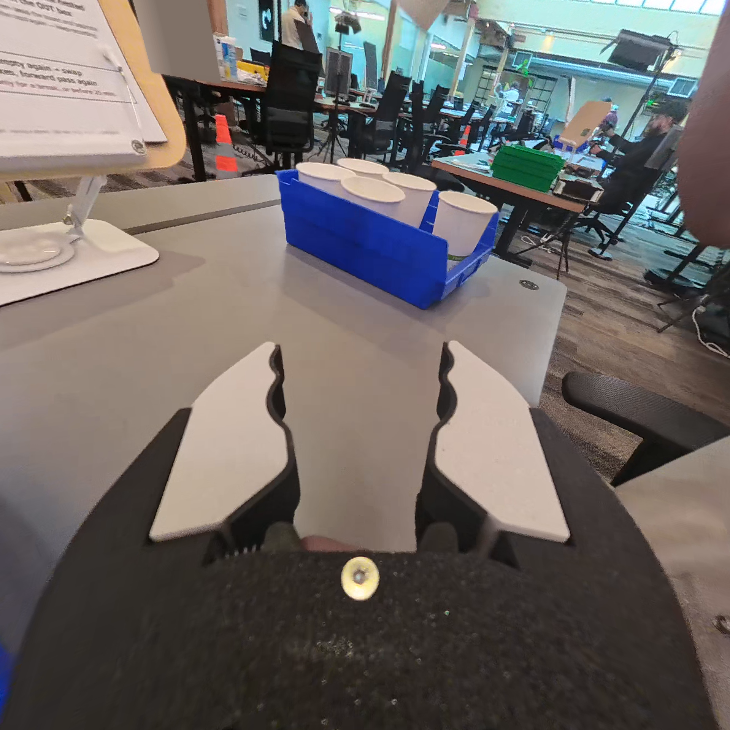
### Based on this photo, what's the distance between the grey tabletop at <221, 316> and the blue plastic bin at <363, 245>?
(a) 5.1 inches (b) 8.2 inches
b

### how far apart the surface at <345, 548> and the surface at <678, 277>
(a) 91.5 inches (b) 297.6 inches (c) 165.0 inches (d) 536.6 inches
c

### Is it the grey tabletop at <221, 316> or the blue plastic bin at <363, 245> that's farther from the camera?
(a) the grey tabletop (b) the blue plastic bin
b

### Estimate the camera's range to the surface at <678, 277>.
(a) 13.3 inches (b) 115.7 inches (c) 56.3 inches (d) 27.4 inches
b

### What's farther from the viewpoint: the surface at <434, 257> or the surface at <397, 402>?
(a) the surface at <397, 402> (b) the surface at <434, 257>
b

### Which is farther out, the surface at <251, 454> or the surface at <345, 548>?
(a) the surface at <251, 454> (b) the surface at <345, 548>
b

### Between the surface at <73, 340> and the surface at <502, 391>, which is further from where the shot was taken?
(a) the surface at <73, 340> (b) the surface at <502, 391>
a

